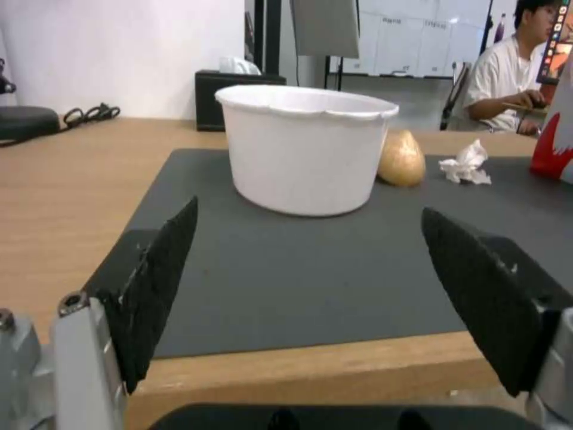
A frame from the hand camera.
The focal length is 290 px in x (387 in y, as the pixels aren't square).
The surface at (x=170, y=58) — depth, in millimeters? I'd say 712 mm.
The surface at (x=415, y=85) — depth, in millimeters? I'd say 3065 mm.
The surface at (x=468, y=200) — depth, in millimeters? I'd say 412 mm.
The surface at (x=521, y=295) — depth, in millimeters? I'd say 76 mm.
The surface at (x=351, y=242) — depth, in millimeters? I'd say 300 mm.
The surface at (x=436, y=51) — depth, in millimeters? I'd say 2878 mm.
